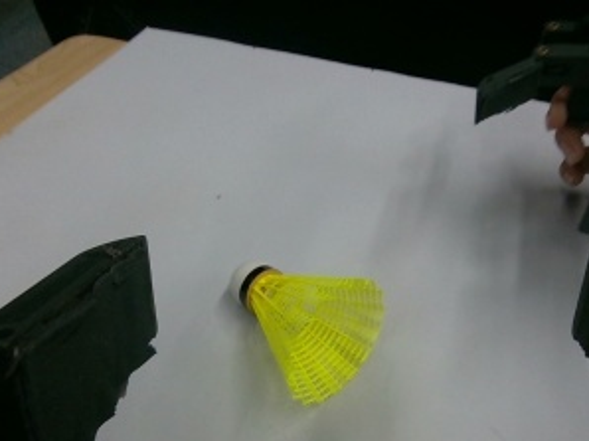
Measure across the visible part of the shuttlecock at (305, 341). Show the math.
Physical span ≈ 6.0 cm
Opposite edges: (300, 400), (312, 276)
Span in the image = √((312 − 300)² + (400 − 276)²) = 125 px
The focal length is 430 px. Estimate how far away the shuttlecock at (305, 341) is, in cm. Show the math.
Distance = focal length × physical span ÷ span in the image = 430 × 6.0 ÷ 125 = 20.6 cm
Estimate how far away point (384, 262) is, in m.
0.269
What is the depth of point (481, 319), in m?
0.245
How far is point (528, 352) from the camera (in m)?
0.233
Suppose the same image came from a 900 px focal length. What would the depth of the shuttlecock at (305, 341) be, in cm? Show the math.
Distance = focal length × physical span ÷ span in the image = 900 × 6.0 ÷ 125 = 43.2 cm
